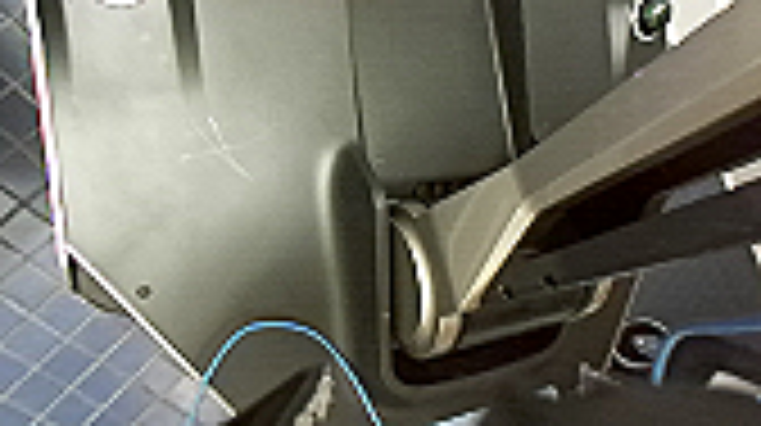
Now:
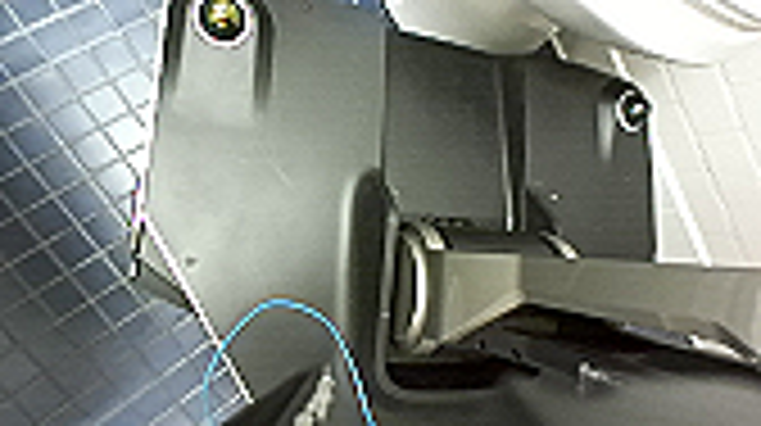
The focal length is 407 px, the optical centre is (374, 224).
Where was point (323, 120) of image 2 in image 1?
[277, 86]
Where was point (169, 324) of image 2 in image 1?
hidden
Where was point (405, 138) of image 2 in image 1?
[382, 89]
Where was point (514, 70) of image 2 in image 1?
out of view
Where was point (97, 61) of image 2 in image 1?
out of view
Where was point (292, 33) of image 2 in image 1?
out of view
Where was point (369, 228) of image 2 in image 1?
[353, 218]
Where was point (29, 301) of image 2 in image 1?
out of view
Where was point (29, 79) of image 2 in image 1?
out of view
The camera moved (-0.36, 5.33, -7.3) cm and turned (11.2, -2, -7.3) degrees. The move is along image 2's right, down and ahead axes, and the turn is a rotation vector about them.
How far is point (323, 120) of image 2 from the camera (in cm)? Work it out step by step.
Match in image 1: (277, 86)
Lens distortion: small
With the camera's turn undone = (277, 86) rotated by (-11.2, 2, 7.3) degrees = (308, 161)
Shift in y = 161 − 120 = 41 px
Pixels from centre = 161 − 224 = -63 px
Depth = (focal length × move down − pixels from centre × move ahead) / shift = (407 × 5.33 − (-63) × (-7.3)) / 41 = (2169.31 − 459.9) / 41 = 1709.41 / 41 = 41.7 cm
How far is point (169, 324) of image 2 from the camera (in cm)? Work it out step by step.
Match in image 1: hidden, so can't triangulate
Depth ≈ 63.9 cm
